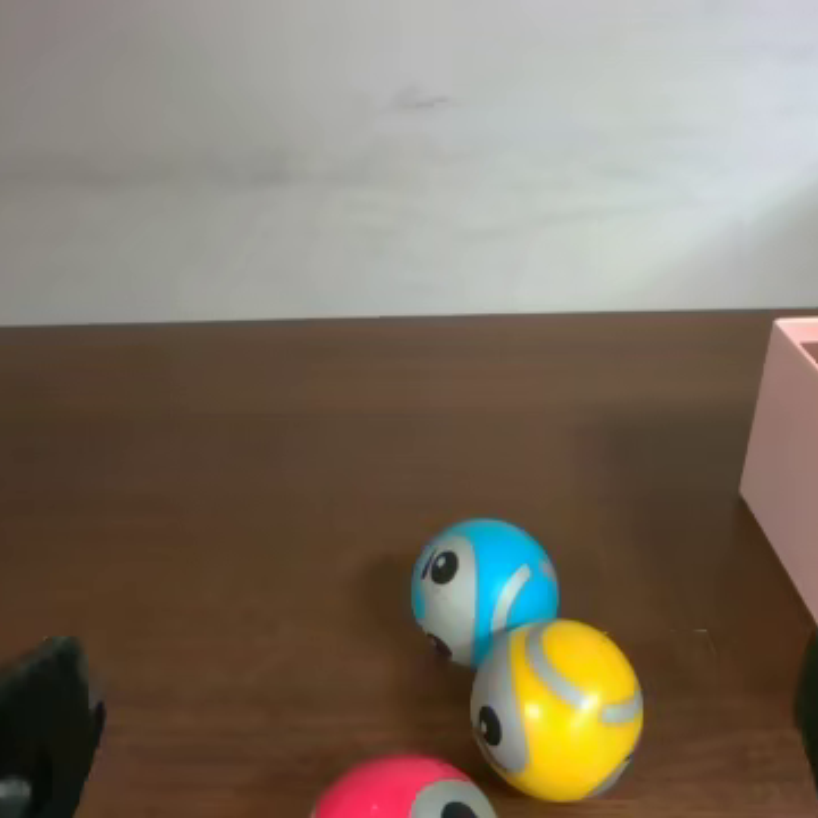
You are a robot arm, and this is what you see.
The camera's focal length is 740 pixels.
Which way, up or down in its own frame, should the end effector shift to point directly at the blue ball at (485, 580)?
down
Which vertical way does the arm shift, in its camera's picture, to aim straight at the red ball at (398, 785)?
down
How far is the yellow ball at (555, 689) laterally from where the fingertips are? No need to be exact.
right 0.03 m
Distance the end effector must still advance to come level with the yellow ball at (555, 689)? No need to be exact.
0.10 m
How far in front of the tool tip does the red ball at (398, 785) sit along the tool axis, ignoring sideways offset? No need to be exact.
0.07 m
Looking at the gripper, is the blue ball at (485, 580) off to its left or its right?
right
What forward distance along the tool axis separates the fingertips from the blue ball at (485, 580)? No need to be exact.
0.15 m
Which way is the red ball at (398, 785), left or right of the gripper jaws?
left
